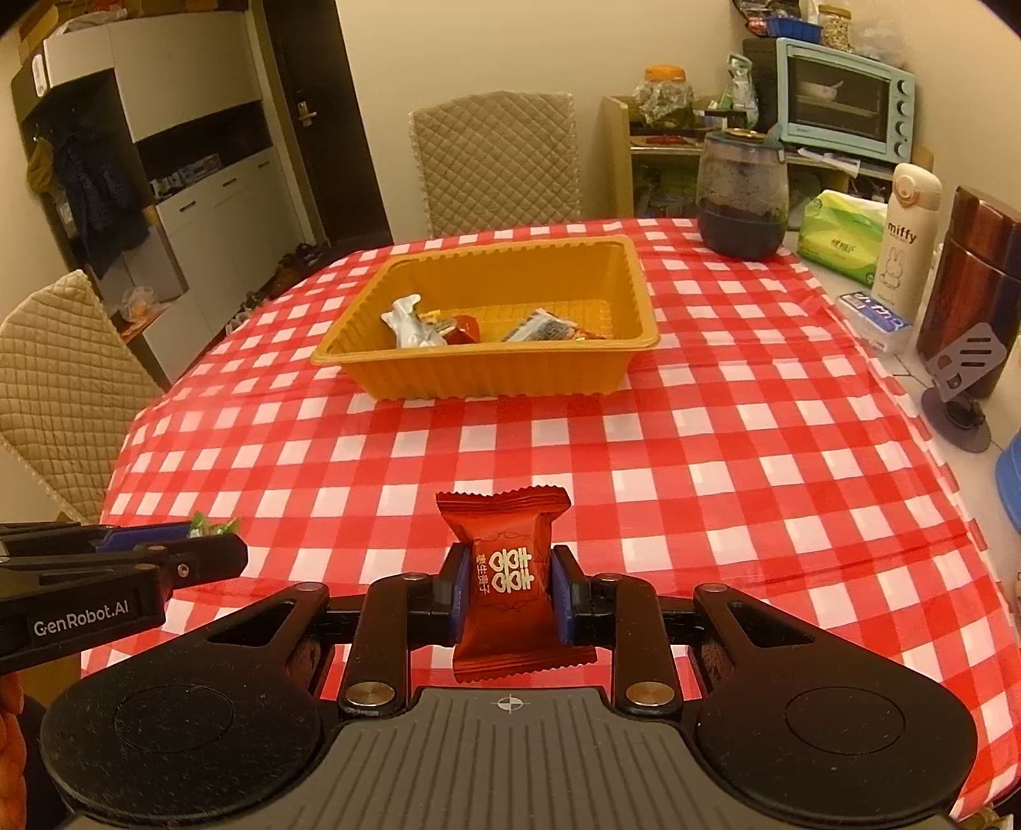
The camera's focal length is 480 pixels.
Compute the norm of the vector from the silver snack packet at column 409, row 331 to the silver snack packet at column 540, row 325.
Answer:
approx 11.8 cm
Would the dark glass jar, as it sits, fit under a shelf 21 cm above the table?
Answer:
Yes.
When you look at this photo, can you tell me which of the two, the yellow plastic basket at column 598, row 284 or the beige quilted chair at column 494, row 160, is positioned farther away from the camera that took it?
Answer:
The beige quilted chair is further away.
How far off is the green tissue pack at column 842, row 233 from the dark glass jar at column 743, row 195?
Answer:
It comes to 16.0 cm.
